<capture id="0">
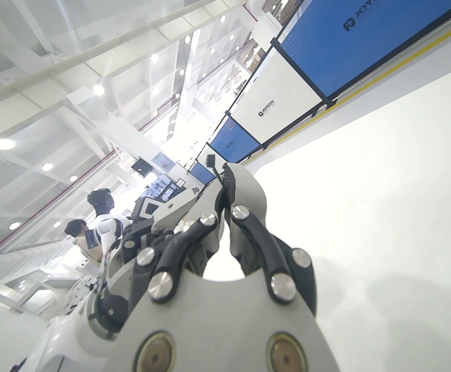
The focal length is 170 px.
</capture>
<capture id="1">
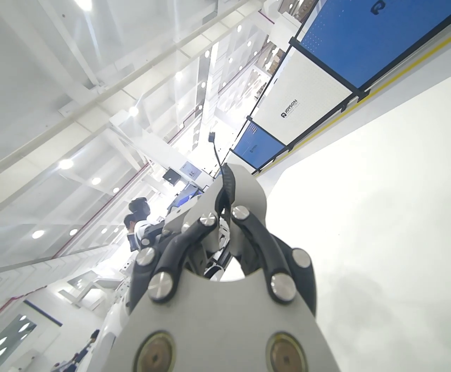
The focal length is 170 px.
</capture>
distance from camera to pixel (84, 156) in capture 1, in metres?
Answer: About 5.15 metres from the camera.
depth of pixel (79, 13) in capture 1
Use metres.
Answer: I'd estimate 3.47 metres.
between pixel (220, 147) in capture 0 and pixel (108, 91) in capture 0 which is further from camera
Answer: The farther one is pixel (108, 91) in capture 0.
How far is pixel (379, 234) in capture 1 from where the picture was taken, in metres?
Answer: Somewhere near 0.21 metres.
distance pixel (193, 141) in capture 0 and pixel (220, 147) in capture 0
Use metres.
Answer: Roughly 3.40 metres in a straight line.
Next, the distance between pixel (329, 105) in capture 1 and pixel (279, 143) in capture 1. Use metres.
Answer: My estimate is 1.10 metres.
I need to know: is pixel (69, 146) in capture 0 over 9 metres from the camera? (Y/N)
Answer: N
